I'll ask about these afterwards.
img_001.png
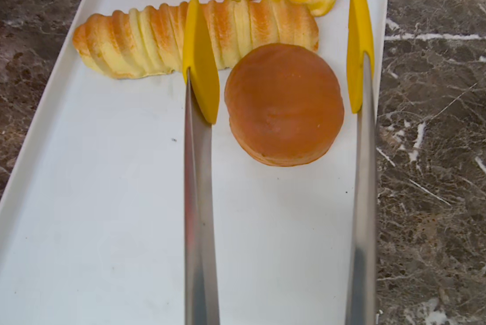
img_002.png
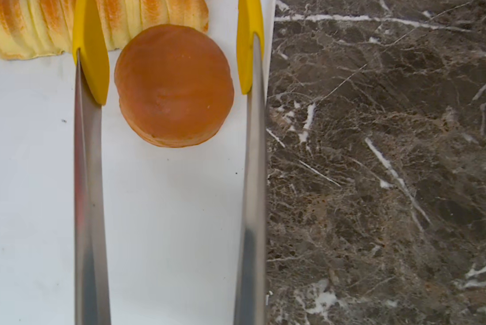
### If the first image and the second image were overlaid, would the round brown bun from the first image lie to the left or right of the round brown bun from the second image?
right

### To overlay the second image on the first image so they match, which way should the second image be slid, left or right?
right

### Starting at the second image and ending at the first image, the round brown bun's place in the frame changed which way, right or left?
right

